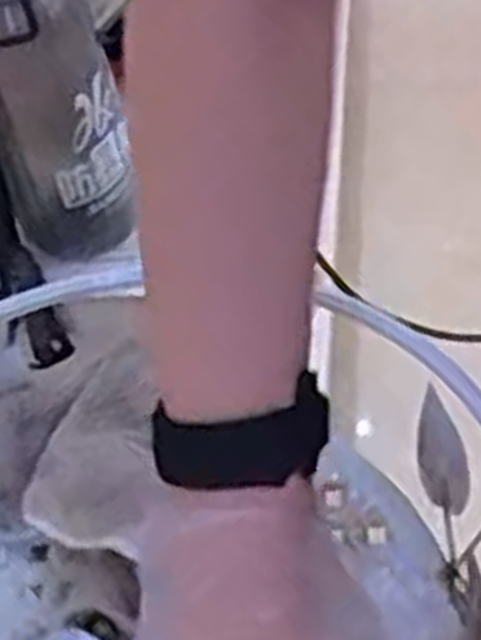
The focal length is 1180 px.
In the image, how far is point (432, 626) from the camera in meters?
0.502

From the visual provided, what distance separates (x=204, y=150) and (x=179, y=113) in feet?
0.044

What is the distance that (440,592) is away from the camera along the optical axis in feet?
1.659

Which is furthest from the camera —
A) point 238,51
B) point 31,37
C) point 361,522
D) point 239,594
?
point 31,37

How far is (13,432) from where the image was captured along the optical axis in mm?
557

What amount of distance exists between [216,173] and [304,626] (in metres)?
0.153

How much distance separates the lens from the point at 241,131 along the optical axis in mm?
354

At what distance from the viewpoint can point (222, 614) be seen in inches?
15.75

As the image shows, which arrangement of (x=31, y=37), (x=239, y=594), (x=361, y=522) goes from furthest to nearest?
(x=31, y=37), (x=361, y=522), (x=239, y=594)

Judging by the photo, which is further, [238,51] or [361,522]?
[361,522]

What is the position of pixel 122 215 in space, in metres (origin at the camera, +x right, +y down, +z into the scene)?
(-0.099, -0.089, 1.000)

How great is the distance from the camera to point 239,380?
38.9 cm

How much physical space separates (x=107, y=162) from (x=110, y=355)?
413 millimetres

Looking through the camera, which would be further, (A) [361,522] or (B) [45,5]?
(B) [45,5]

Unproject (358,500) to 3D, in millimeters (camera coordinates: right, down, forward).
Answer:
(52, 79, 529)

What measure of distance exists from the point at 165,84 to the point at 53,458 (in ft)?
0.762

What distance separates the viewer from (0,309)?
56.3 cm

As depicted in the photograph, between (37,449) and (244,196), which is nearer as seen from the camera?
(244,196)

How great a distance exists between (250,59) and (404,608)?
0.266 m

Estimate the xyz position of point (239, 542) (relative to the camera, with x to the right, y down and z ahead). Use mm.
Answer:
(0, 72, 401)

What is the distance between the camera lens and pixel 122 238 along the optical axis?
1010mm

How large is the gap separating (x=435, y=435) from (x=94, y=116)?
1.634ft

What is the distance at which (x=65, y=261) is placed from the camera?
3.322ft
